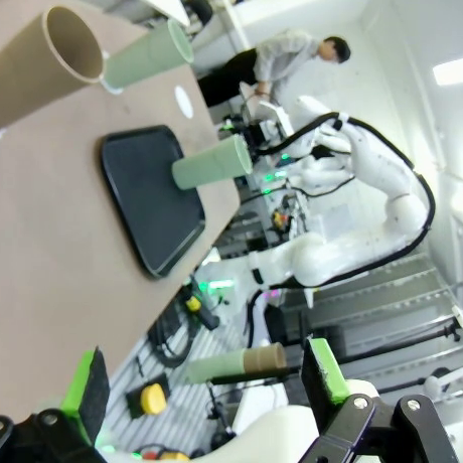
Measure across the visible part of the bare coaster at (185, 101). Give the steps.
True size ≈ 10.3 cm
Opposite edges: (177, 85), (191, 118)
Size in the image = √((191 - 177)² + (118 - 85)²) = 36 px
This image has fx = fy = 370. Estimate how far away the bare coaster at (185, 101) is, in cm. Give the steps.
Distance = focal length · true size / size in the image = 370 · 10.3 / 36 = 105.9 cm
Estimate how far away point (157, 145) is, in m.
0.777
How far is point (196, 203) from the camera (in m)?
0.880
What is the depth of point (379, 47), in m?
3.882
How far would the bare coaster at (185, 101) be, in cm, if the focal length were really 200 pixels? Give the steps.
Distance = focal length · true size / size in the image = 200 · 10.3 / 36 = 57.2 cm
